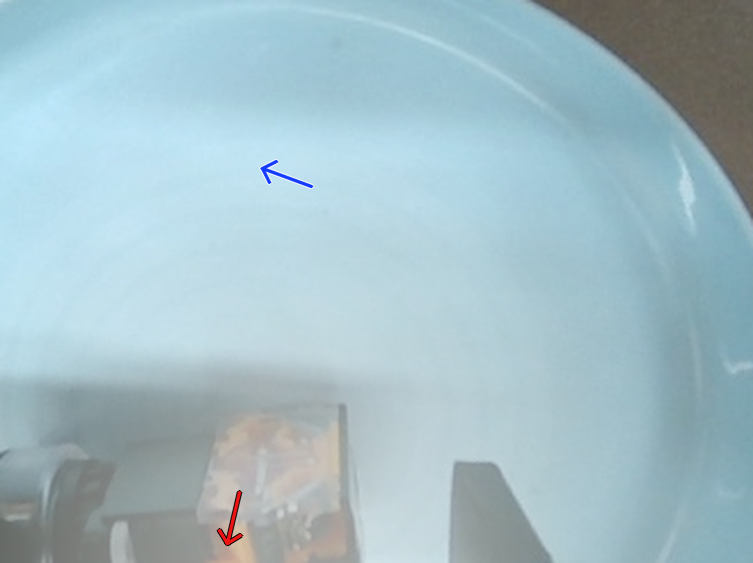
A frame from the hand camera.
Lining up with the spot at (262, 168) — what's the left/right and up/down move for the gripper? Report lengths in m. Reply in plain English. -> 0.013 m right and 0.063 m up, roughly.
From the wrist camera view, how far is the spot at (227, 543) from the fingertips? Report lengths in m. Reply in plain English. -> The spot at (227, 543) is 0.022 m away.
